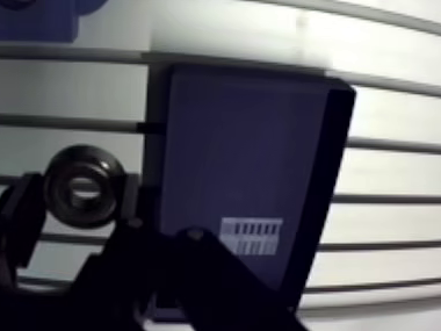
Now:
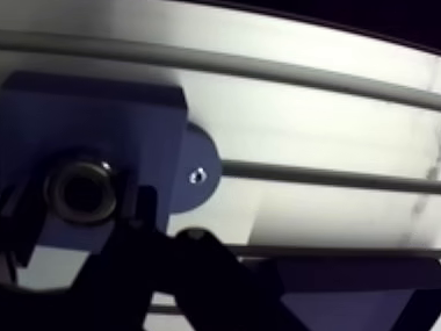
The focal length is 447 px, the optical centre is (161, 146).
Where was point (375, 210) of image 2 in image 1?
[258, 21]
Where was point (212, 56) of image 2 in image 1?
out of view
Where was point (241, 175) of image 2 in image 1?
out of view
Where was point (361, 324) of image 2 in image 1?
[279, 148]
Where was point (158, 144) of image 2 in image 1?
out of view
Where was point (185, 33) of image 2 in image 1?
out of view
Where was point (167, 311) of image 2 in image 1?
[94, 127]
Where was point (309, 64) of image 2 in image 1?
out of view
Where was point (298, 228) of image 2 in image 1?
[190, 35]
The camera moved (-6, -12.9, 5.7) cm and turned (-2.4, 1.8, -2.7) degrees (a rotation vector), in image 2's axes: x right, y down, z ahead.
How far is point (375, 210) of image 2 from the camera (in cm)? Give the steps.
Same point in image 1: (258, 21)
Lens distortion: too large to triangulate
Estimated depth ≈ 22.7 cm
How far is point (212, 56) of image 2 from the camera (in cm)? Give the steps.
Same point in image 1: out of view, so can't triangulate
Estimated depth ≈ 19.1 cm
